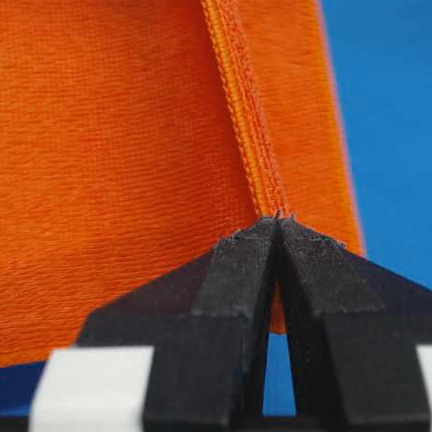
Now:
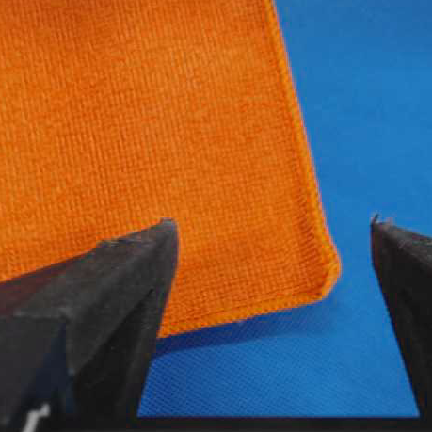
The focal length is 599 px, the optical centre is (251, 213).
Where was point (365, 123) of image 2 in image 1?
[408, 127]
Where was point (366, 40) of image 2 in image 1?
[411, 47]
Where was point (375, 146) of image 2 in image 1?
[417, 149]
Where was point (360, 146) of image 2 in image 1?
[403, 149]
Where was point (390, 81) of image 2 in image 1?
out of view
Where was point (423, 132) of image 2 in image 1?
out of view
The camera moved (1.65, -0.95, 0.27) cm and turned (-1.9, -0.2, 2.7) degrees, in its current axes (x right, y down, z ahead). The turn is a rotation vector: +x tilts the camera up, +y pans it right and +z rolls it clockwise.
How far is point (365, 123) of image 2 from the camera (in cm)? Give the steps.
Match in image 1: (408, 127)
Lens distortion: small
Corrected for the turn = (408, 127) rotated by (1.9, 0.2, -2.7) degrees = (406, 99)
Parallax in x = 406 - 365 = 41 px
Pixels from centre = 406 - 251 = 155 px
Depth = (focal length * move right - pixels from centre * move ahead) / parallax = (599 * 1.65 - 155 * 0.27) / 41 = (988.35 - 41.85) / 41 = 946.5 / 41 = 23.1 cm
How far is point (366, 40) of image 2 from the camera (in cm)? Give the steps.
Match in image 1: (411, 47)
Lens distortion: small
Corrected for the turn = (411, 47) rotated by (1.9, 0.2, -2.7) degrees = (406, 18)
Parallax in x = 406 - 366 = 40 px
Pixels from centre = 406 - 251 = 155 px
Depth = (focal length * move right - pixels from centre * move ahead) / parallax = (599 * 1.65 - 155 * 0.27) / 40 = (988.35 - 41.85) / 40 = 946.5 / 40 = 23.7 cm
